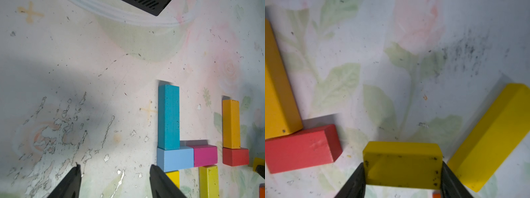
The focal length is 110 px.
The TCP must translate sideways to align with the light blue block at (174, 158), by 3.3 inches right.
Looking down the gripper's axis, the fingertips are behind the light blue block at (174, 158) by 1.9 inches.
